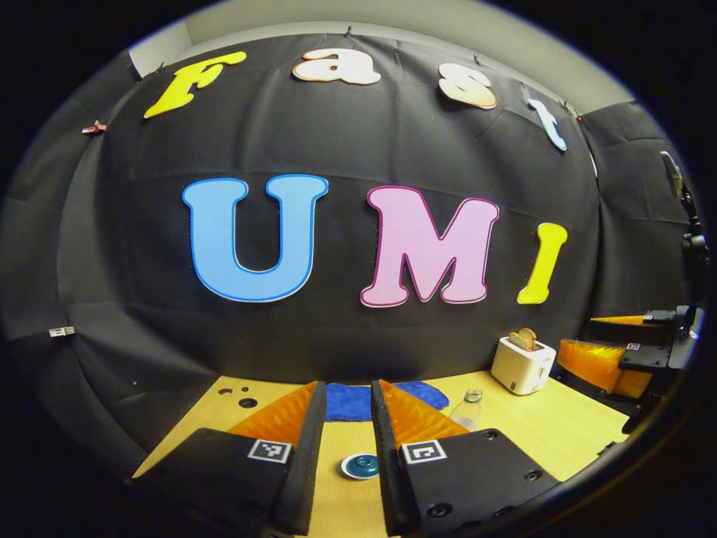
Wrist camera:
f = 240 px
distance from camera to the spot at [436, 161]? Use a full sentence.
The camera is separated from the spot at [436, 161] by 519 millimetres.
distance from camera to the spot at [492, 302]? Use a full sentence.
The camera is separated from the spot at [492, 302] by 593 millimetres.
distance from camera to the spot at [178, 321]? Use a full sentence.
The camera is separated from the spot at [178, 321] by 490 millimetres.
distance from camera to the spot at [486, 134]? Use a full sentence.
The camera is separated from the spot at [486, 134] by 520 millimetres.
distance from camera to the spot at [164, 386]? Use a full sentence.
The camera is separated from the spot at [164, 386] by 492 millimetres.
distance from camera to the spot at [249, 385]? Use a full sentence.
The camera is separated from the spot at [249, 385] by 617 millimetres.
